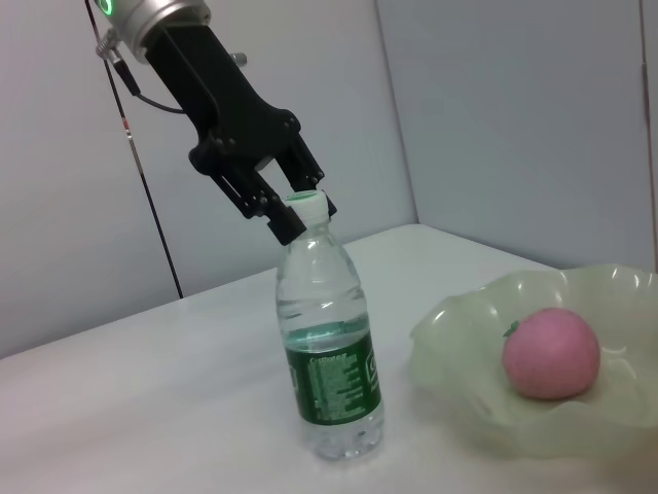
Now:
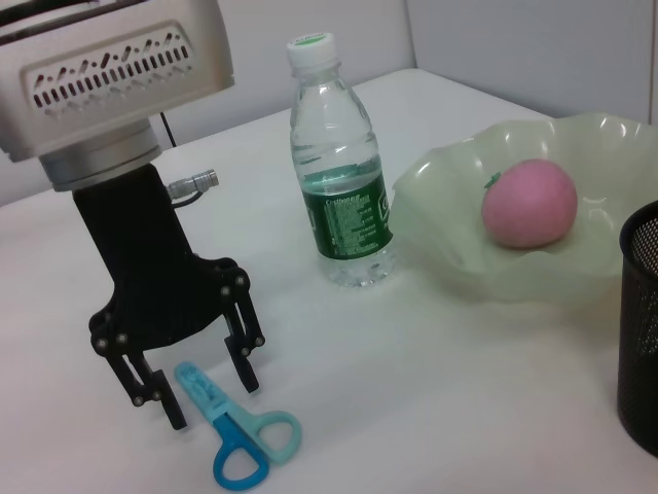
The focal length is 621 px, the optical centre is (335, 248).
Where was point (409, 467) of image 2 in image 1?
out of view
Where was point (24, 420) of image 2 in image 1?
out of view
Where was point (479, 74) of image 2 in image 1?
[481, 229]
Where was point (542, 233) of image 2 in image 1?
[568, 382]
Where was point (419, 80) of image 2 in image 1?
[423, 235]
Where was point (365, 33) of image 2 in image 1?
[370, 192]
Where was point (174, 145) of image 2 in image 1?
[180, 296]
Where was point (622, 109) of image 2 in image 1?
[628, 261]
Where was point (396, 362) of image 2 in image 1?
out of view
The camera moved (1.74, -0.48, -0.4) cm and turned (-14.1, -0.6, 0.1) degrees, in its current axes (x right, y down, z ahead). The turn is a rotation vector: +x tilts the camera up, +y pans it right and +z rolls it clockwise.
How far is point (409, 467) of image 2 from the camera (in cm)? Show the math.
Match in image 1: out of view, so can't triangulate
Estimated depth ≈ 32.1 cm
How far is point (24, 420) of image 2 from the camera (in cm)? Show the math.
Match in image 1: out of view, so can't triangulate
Estimated depth ≈ 41.7 cm
